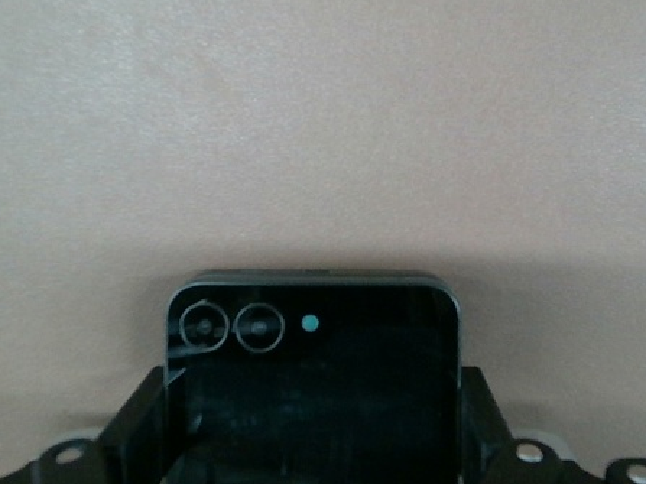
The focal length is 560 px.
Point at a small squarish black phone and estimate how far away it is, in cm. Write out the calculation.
Position in the image: (312, 380)
Endpoints: (168, 393), (458, 393)
Size in pixels = 458 − 168 = 290 px
Real size ≈ 6.7 cm
Distance = focal length × real size / size in pixels = 560 × 6.7 / 290 = 12.9 cm
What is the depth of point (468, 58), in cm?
15.5
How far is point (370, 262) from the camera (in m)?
0.15
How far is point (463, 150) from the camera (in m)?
0.15
